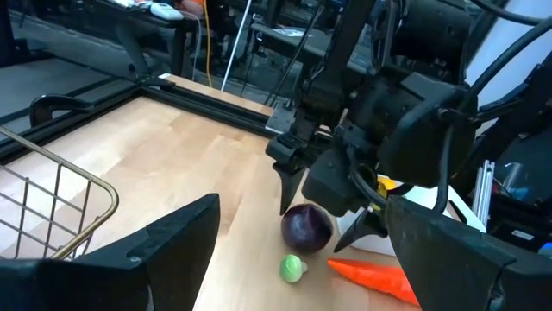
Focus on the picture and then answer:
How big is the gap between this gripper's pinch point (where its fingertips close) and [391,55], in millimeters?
195

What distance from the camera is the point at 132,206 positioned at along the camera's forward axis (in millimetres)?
351

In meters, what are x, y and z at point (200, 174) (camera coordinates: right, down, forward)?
(-0.124, 0.025, 0.444)

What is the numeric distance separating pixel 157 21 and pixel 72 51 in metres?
1.766

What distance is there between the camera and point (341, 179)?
26.0cm

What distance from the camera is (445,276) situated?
0.239ft

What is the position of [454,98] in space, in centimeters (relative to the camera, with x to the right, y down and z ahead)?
(12.2, -4.2, 19.2)

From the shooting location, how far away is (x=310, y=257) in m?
0.366

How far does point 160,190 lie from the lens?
0.388 meters

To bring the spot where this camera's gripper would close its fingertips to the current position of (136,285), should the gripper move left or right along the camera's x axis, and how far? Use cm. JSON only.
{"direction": "left", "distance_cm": 3.9}

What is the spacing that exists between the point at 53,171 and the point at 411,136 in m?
0.422

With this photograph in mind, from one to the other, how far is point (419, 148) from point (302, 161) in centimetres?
15.3

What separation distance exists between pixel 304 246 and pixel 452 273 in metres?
0.285

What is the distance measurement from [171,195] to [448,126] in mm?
337

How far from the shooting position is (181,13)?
70.74 inches

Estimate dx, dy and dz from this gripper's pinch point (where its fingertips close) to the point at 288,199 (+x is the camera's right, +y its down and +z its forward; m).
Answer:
(0.002, 0.033, 0.242)

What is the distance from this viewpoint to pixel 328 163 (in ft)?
0.890

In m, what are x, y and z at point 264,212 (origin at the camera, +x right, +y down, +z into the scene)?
(-0.021, 0.080, 0.411)

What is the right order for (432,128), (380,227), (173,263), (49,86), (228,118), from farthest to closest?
(49,86), (228,118), (380,227), (432,128), (173,263)

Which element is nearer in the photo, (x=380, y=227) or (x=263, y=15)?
(x=380, y=227)

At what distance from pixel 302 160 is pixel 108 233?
0.235 m

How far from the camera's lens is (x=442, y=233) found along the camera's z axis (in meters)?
0.074

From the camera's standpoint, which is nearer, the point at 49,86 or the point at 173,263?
the point at 173,263

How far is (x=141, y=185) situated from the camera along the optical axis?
386mm

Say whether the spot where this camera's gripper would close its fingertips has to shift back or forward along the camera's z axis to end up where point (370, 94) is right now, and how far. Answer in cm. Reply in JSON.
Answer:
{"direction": "forward", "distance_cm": 14.5}

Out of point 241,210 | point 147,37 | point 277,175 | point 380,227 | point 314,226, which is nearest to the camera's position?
point 380,227
